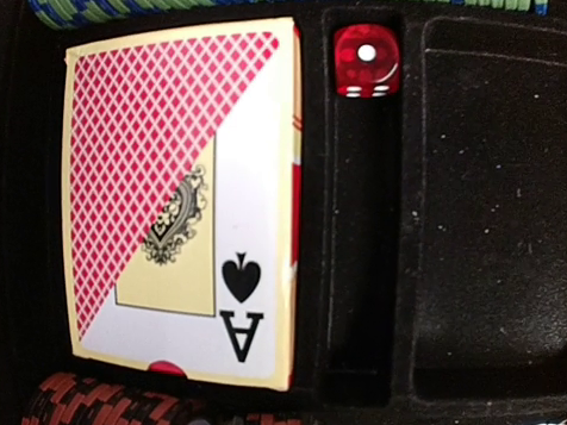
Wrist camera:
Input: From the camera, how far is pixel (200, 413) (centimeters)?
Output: The depth of pixel (200, 413) is 10.3 centimeters.
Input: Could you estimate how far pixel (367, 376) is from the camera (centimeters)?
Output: Pixel (367, 376) lies at roughly 10.6 centimeters from the camera.
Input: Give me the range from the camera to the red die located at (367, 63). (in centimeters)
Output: The red die located at (367, 63) has a depth from the camera of 9.3 centimeters.
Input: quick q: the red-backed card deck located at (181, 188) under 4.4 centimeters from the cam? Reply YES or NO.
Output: NO
